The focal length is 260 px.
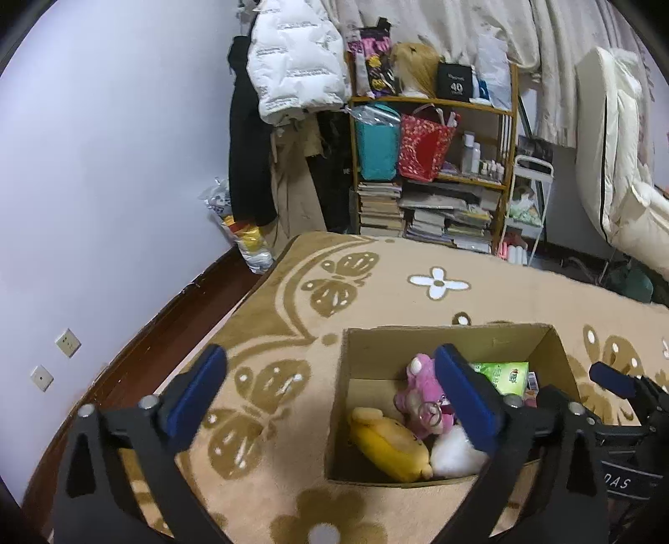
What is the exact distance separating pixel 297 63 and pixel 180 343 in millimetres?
1169

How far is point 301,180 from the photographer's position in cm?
106.5

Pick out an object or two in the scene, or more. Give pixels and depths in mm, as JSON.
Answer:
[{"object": "yellow plush", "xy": [389, 448], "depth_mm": 172}]

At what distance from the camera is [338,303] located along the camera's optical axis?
0.444m

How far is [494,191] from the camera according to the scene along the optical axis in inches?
37.42

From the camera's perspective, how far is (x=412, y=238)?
117.1 cm

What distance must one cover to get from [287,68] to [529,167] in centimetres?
99.5

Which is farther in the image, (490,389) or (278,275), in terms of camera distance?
(278,275)

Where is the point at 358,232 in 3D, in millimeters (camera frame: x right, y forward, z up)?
(136, 1253, 198)

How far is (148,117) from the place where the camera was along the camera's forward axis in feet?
2.227

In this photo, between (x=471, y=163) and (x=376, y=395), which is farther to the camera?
(x=471, y=163)

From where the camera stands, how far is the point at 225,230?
1.229m

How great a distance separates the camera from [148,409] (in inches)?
2.25

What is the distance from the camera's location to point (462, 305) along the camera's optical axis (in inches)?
15.53

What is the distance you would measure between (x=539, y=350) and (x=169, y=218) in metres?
1.213

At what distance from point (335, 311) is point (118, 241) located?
892 millimetres

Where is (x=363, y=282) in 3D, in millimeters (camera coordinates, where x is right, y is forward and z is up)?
(60, 475, -17)

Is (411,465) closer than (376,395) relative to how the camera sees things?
Yes
